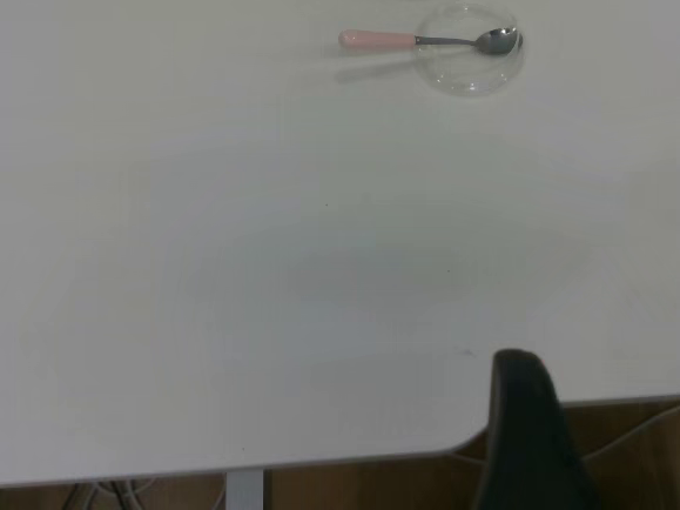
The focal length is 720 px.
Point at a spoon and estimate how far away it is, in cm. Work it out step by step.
Location: (497, 42)
Opposite edges: (340, 43), (522, 40)
Size in pixels = √((522 − 340)² + (43 − 40)²) = 182 px
Actual size ≈ 14.3 cm
Distance from the camera = focal length × actual size ÷ size in pixels = 720 × 14.3 ÷ 182 = 56.6 cm
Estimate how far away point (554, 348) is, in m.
0.472
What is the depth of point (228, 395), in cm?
46.3
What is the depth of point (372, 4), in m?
0.593
